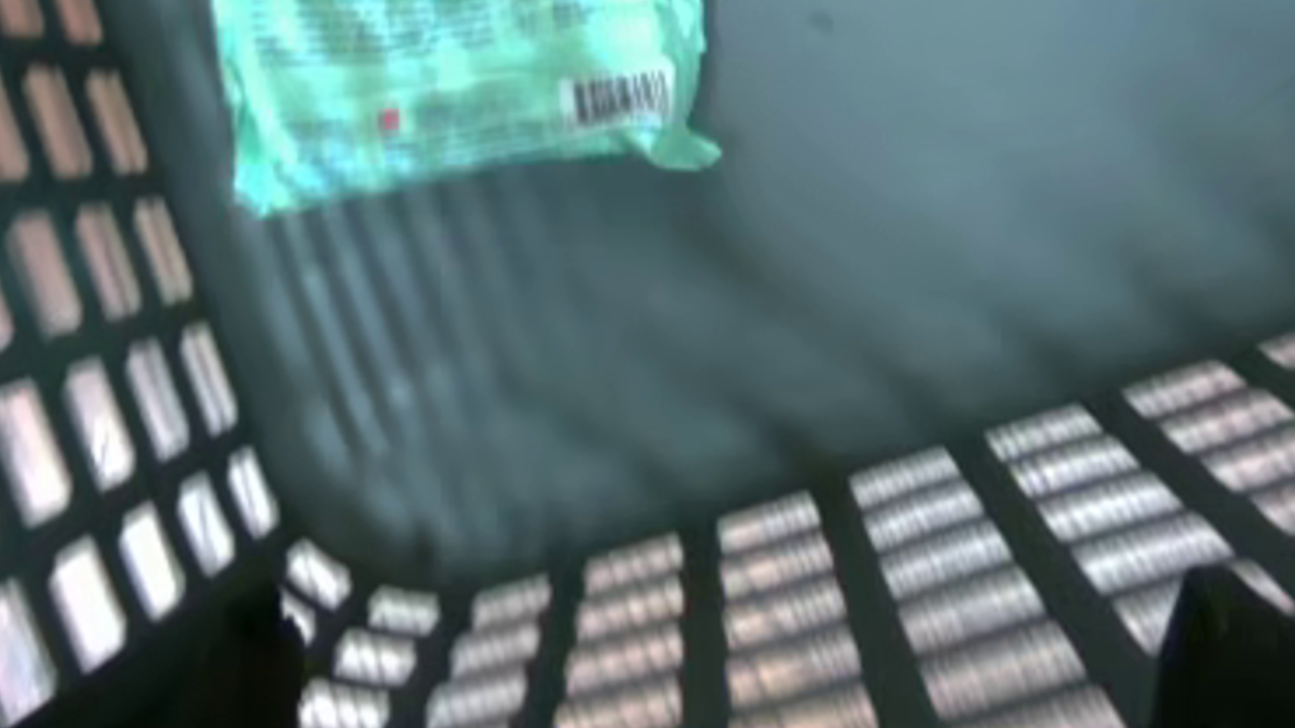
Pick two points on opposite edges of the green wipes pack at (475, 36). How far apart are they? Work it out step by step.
Physical size ≈ 12.4 cm
Opposite edges: (224, 70), (702, 6)
Apparent size = sqrt((702 - 224)^2 + (70 - 6)^2) = 482 px
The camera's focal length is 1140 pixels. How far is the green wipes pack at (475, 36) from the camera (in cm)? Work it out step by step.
Distance from the camera = focal length * physical size / apparent size = 1140 * 12.4 / 482 = 29.3 cm
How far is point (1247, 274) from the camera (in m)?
0.308
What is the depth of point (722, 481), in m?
0.319
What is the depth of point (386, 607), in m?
0.303
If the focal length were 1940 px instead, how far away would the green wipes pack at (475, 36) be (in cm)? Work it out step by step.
Distance from the camera = focal length * physical size / apparent size = 1940 * 12.4 / 482 = 49.9 cm
